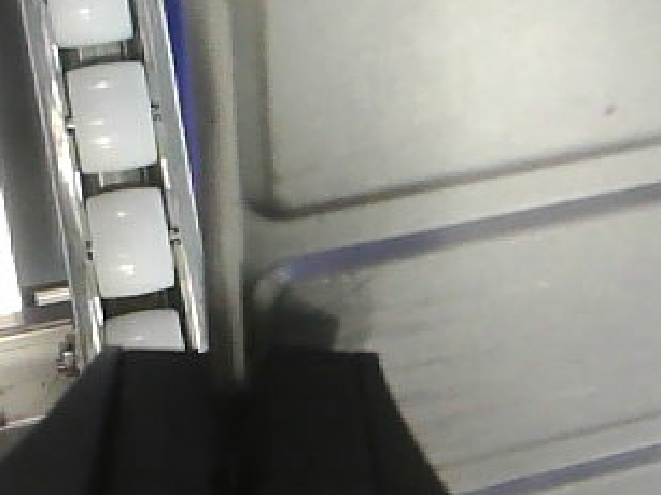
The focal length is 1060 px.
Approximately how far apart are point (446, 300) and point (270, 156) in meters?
0.033

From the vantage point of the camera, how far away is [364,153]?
0.121 metres

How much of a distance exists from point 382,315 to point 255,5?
0.043 meters

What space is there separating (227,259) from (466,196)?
0.107 feet

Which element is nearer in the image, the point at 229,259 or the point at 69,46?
the point at 229,259

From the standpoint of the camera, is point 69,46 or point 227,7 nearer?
point 227,7

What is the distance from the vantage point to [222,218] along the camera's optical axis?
0.371ft

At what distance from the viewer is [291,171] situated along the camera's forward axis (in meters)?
0.117

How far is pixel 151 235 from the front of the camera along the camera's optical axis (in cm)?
28.8

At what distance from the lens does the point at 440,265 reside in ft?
0.435

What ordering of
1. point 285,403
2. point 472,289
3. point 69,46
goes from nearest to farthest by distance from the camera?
point 285,403 < point 472,289 < point 69,46

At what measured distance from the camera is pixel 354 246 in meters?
0.125

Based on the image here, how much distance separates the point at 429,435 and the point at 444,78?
4.8 centimetres

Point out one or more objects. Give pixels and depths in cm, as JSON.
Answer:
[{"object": "tray", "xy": [584, 117], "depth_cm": 13.3}]

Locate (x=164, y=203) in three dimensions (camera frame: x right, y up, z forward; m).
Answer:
(-0.045, 0.012, 0.290)

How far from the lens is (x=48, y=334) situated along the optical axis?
30.2 centimetres

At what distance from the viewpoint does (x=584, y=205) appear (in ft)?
0.454

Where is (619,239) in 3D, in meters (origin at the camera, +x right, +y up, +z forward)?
(0.037, 0.001, 0.142)
